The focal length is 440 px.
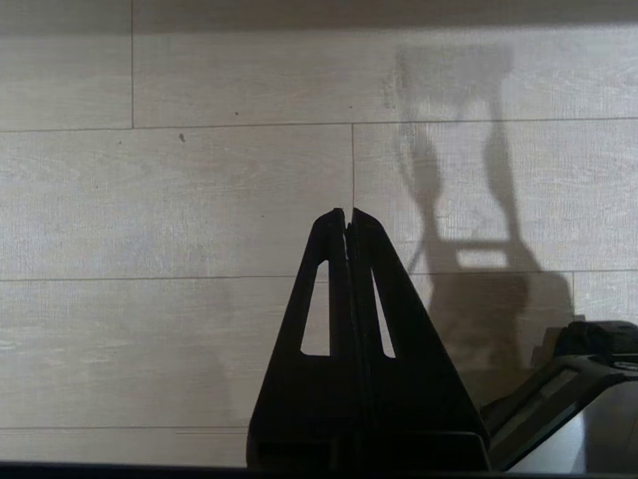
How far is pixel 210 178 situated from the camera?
0.57m

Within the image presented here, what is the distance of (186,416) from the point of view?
1.871ft

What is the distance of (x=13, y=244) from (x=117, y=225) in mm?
143

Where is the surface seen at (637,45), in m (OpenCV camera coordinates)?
(0.408, -0.248, 0.571)

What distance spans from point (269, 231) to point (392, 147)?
7.57 inches

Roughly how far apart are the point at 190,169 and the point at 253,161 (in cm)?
8.3

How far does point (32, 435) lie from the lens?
22.45 inches

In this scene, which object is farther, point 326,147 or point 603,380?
point 326,147

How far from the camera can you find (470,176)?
574 millimetres

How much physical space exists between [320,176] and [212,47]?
22.1 centimetres

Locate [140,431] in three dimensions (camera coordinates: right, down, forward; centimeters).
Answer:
(-23.4, 25.2, 57.0)

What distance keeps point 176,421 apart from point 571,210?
22.90 inches

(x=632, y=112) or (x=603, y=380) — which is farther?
(x=632, y=112)

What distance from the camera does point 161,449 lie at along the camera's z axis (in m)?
0.57

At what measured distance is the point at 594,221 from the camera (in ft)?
1.89

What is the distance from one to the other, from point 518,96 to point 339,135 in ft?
0.77

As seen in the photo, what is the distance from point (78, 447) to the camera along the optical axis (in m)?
0.57

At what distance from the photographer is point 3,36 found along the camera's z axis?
570mm

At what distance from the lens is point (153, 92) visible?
0.57 m

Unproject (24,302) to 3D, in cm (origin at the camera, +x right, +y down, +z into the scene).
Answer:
(-38.9, 8.2, 57.1)

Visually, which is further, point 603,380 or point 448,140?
point 448,140
